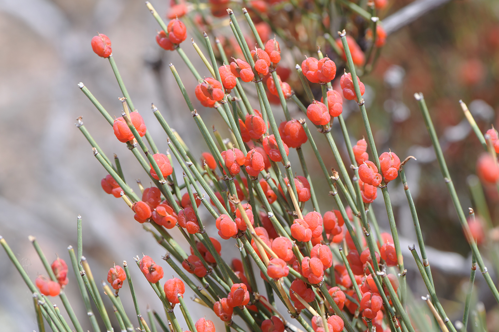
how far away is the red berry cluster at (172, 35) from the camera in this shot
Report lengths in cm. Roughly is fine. The red berry cluster at (172, 35) is at a depth of 14 cm.
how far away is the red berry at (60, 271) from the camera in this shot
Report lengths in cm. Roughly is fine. The red berry at (60, 271) is at a depth of 14 cm.
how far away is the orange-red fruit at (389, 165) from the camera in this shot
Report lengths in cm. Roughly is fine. The orange-red fruit at (389, 165) is at a depth of 13 cm.
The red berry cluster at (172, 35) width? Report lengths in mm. From the image, the width of the red berry cluster at (172, 35) is estimated at 7 mm.
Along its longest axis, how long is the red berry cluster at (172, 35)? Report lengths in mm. The estimated length of the red berry cluster at (172, 35) is 10 mm.
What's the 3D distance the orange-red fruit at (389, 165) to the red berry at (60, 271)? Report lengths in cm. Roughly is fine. Taking depth into account, the orange-red fruit at (389, 165) and the red berry at (60, 271) are 10 cm apart.
